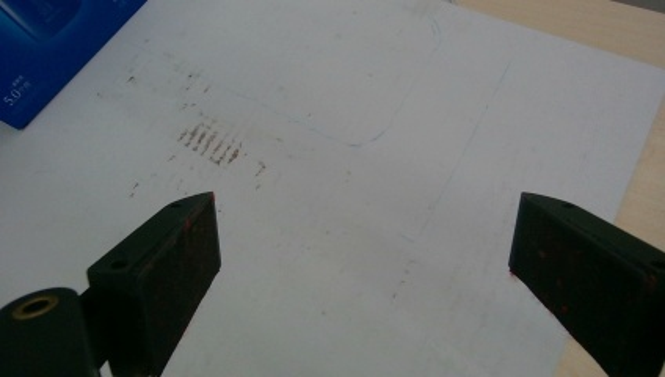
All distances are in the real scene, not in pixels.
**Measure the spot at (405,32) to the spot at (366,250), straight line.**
around 0.263 m

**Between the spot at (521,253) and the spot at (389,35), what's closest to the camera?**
the spot at (521,253)

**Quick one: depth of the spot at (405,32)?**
around 0.401 m

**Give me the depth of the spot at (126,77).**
around 0.432 m

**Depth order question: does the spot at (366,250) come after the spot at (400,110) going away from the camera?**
no

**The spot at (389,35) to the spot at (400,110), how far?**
around 0.107 m

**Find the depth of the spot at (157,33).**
around 0.459 m

